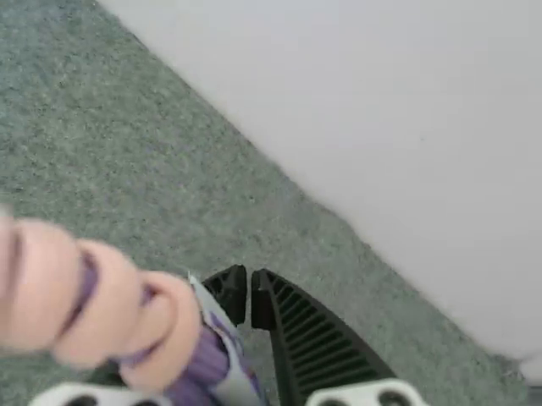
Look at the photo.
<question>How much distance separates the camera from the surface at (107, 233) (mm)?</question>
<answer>approx. 277 millimeters</answer>
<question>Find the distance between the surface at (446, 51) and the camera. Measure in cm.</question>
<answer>approx. 30 centimeters</answer>
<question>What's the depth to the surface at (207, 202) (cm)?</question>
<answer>approx. 34 centimeters</answer>
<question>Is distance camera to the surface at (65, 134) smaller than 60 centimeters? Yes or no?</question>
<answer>yes</answer>
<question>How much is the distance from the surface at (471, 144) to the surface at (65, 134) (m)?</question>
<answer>approx. 0.33 meters</answer>
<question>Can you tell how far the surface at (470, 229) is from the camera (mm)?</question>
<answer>approx. 395 millimeters</answer>
